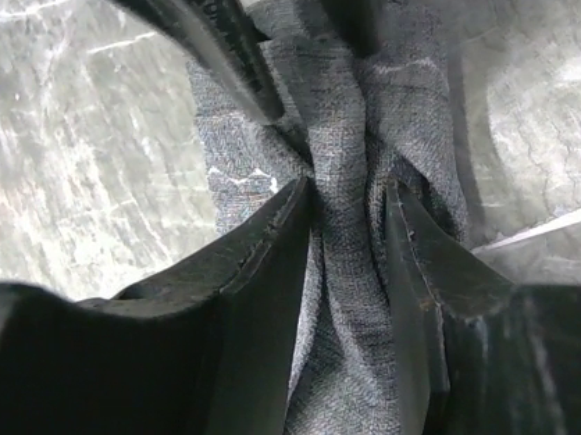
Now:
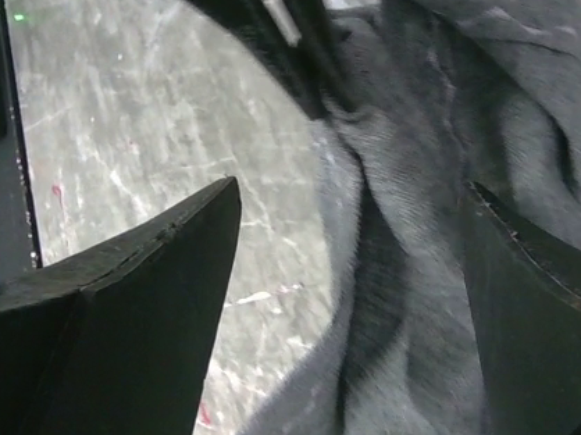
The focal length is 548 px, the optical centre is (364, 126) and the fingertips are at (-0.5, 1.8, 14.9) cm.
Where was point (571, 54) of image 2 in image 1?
[430, 89]
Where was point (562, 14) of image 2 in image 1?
[419, 45]
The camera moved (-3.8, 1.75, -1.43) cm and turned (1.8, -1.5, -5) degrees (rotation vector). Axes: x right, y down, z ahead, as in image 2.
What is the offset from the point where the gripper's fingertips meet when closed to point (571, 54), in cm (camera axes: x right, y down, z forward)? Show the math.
In image 1: (430, 89)
Lens distortion: small
Without the rotation = (430, 89) rotated by (-1.8, 1.5, 5) degrees = (447, 113)
Disparity in x = 447 - 571 = -124 px
Pixels from centre = 447 - 364 = 83 px
Depth = (focal length * move right - pixels from centre * move ahead) / disparity = (548 * (-3.8) - 83 * (-1.43)) / (-124) = (-2082.4 - (-118.69)) / (-124) = -1963.71 / (-124) = 15.8 cm
Right of the camera = (x - centre x) * depth / focal length = (571 - 364) * 15.8 / 548 = 6.0 cm
Down from the camera = (y - centre y) * depth / focal length = (54 - 126) * 15.8 / 548 = -2.1 cm
Offset = (right, down, depth) - fingertips = (6.0, -2.1, 15.8) - (-0.5, 1.8, 14.9) = (6.5, -3.9, 0.9) cm
Between the fingers? no
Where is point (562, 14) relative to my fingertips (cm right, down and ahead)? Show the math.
In image 1: (419, 45)
Lens distortion: small
Without the rotation = (419, 45) rotated by (-1.8, 1.5, 5) degrees = (439, 68)
Disparity in x = 439 - 562 = -123 px
Pixels from centre = 439 - 364 = 75 px
Depth = (focal length * move right - pixels from centre * move ahead) / disparity = (548 * (-3.8) - 75 * (-1.43)) / (-123) = (-2082.4 - (-107.25)) / (-123) = -1975.15 / (-123) = 16.1 cm
Right of the camera = (x - centre x) * depth / focal length = (562 - 364) * 16.1 / 548 = 5.8 cm
Down from the camera = (y - centre y) * depth / focal length = (14 - 126) * 16.1 / 548 = -3.3 cm
Offset = (right, down, depth) - fingertips = (5.8, -3.3, 16.1) - (-0.5, 1.8, 14.9) = (6.3, -5.1, 1.2) cm
Between the fingers? no
